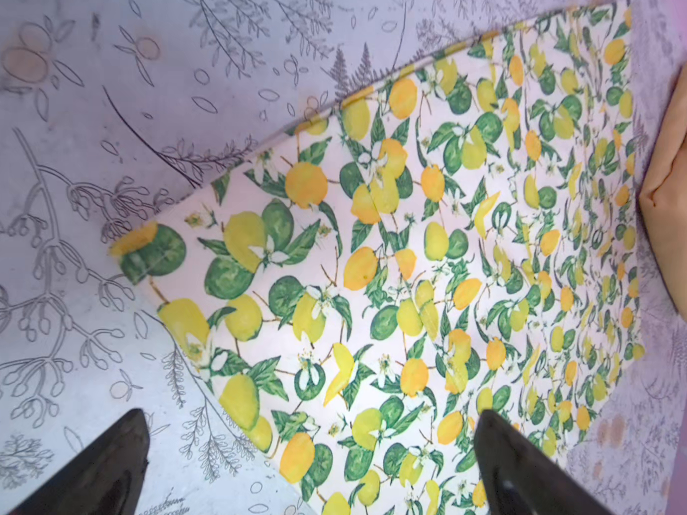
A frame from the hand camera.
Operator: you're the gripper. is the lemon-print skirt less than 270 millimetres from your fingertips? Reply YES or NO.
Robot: YES
